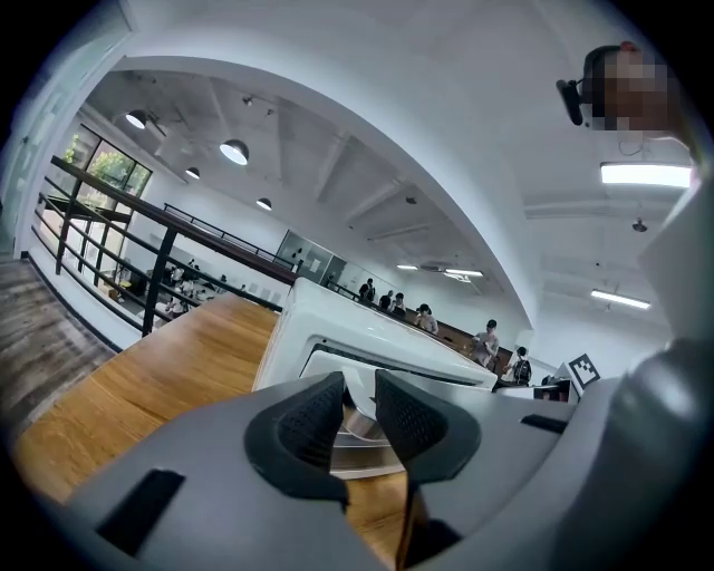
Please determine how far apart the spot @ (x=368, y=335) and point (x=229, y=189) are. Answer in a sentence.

Measured in 3D, the distance from the spot @ (x=368, y=335) to point (x=229, y=189) is 6.21 meters.

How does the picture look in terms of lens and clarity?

It is a strongly curved fisheye view with dark corners, fairly bright overall, with one face pixelated.

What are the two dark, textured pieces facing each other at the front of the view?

They are the fingers of the gripper that carries the camera.

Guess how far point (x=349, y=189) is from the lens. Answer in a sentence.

The camera is separated from point (x=349, y=189) by 4.16 meters.

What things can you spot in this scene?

I can see a gripper, a white appliance-like object on a wooden surface, a dark railing, ceiling lights, a window and several people.

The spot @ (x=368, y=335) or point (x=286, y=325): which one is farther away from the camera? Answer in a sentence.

Between the spot @ (x=368, y=335) and point (x=286, y=325), the object deeper in the scene is the spot @ (x=368, y=335).

